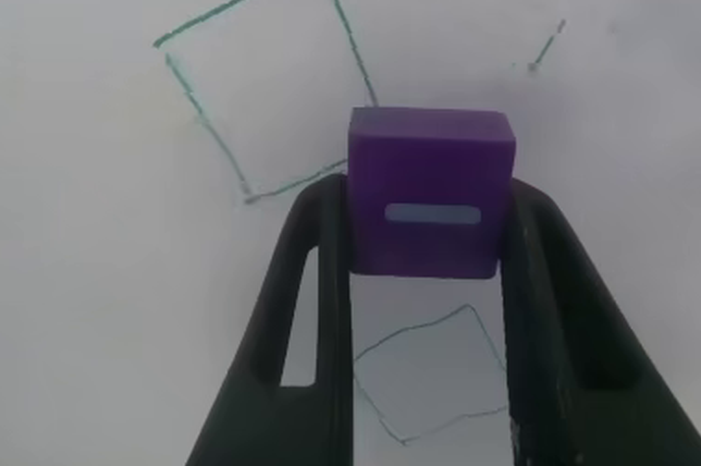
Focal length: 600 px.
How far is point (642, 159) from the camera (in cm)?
16.5
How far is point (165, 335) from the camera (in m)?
0.19
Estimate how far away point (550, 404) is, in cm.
7.7
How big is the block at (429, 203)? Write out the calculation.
True size ≈ 3.2 cm
Opposite edges: (427, 277), (433, 110)
Apparent size = √((433 − 427)² + (277 − 110)²) = 167 px
